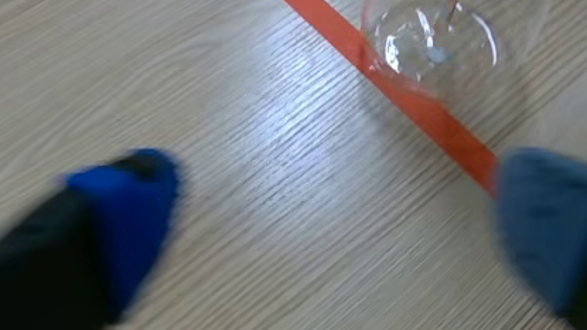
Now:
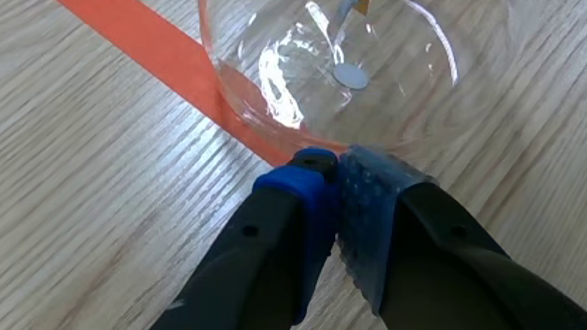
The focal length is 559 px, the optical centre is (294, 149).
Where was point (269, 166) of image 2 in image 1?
[384, 95]
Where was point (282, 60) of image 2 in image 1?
[398, 40]
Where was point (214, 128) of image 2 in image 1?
[356, 71]
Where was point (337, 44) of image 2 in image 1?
[430, 36]
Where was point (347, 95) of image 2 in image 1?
[431, 65]
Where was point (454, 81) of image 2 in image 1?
[494, 65]
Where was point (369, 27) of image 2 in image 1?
[450, 28]
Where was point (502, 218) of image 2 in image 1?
[506, 141]
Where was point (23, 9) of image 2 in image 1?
out of view
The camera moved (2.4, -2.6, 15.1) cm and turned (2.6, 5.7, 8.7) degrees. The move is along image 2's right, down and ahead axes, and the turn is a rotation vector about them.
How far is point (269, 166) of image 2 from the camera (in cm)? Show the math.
Same point in image 1: (384, 95)
Lens distortion: small
Without the rotation = (384, 95) rotated by (-2.6, -5.7, -8.7) degrees = (321, 112)
Shift in y = 112 - 166 = -54 px
Pixels from centre = 112 - 149 = -37 px
Depth = (focal length × move down - pixels from centre × move ahead) / shift = (559 × (-2.6) - (-37) × 15.1) / (-54) = (-1453.4 - (-558.7)) / (-54) = -894.7 / (-54) = 16.6 cm
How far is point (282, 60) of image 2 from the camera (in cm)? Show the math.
Same point in image 1: (398, 40)
Lens distortion: small
Without the rotation = (398, 40) rotated by (-2.6, -5.7, -8.7) degrees = (326, 57)
Shift in x = 326 - 282 = 44 px
Pixels from centre = 326 - 294 = 32 px
Depth = (focal length × move right - pixels from centre × move ahead) / shift = (559 × 2.4 - 32 × 15.1) / 44 = (1341.6 - 483.2) / 44 = 858.4 / 44 = 19.5 cm
